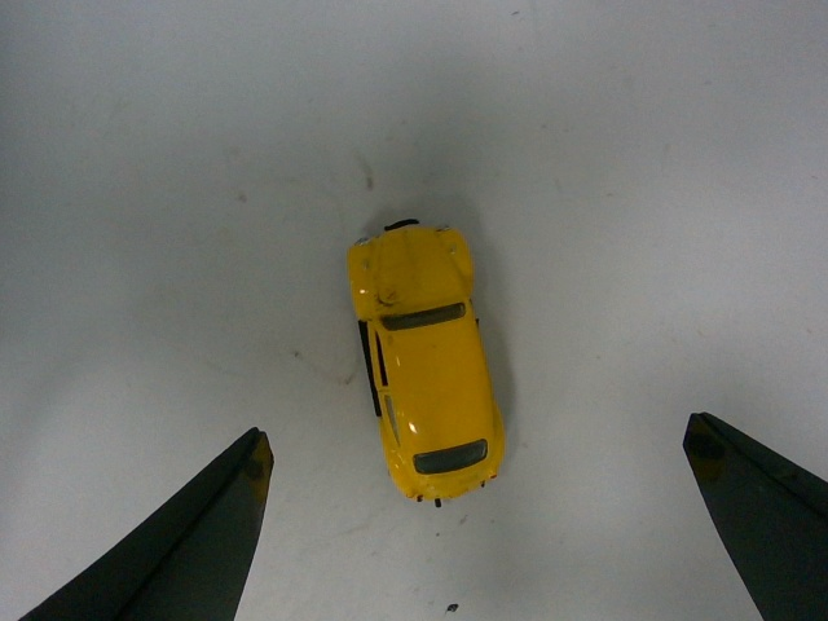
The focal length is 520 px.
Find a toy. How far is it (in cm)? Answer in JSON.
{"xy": [424, 377], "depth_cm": 16.7}
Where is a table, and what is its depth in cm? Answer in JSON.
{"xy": [155, 194], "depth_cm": 20.0}
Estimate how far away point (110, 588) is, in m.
0.066
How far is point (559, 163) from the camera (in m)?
0.229
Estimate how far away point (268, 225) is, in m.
0.204
